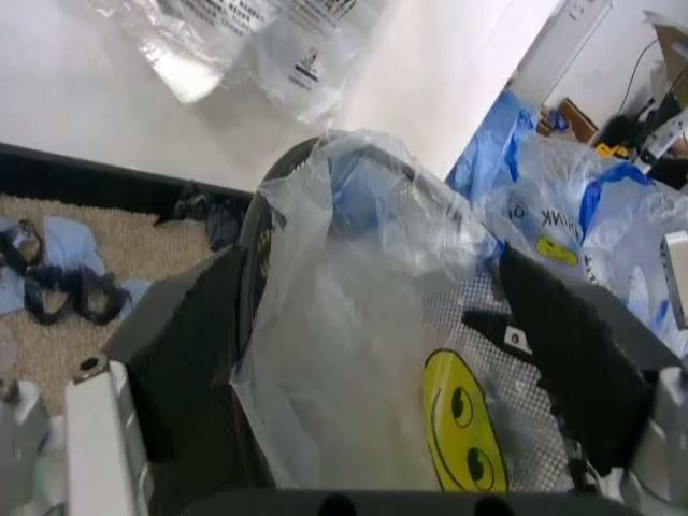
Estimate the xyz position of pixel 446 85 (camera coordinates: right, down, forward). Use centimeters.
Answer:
(18.3, -22.7, 61.2)

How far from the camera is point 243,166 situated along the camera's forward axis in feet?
1.71

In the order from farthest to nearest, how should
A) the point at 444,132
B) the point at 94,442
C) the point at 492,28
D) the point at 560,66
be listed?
the point at 560,66, the point at 444,132, the point at 492,28, the point at 94,442

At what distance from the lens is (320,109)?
1.509 ft

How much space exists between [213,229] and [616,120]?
3910 mm

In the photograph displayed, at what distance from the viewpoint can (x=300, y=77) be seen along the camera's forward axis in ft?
1.38

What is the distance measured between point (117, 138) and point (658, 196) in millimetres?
939

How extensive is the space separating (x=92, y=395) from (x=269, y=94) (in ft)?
1.20

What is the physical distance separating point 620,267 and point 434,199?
2.232 ft

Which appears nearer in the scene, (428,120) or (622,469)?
(622,469)

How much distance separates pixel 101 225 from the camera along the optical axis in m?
0.44

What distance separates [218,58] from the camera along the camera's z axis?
33.7 cm

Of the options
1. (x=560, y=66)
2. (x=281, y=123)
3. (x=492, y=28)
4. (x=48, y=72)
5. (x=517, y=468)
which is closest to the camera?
(x=517, y=468)

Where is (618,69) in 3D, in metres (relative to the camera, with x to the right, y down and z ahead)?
(2.372, -1.214, 2.983)

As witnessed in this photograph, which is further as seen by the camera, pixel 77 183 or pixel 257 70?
pixel 77 183

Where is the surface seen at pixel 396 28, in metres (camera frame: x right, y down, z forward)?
(0.077, -0.246, 0.497)

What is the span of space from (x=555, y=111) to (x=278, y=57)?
3470 millimetres

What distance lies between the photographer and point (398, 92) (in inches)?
22.43

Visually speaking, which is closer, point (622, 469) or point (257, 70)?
point (622, 469)

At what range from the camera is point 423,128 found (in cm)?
65.1

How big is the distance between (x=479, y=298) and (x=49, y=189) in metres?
0.48

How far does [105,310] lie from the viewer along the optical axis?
382 millimetres

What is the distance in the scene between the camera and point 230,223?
536 mm
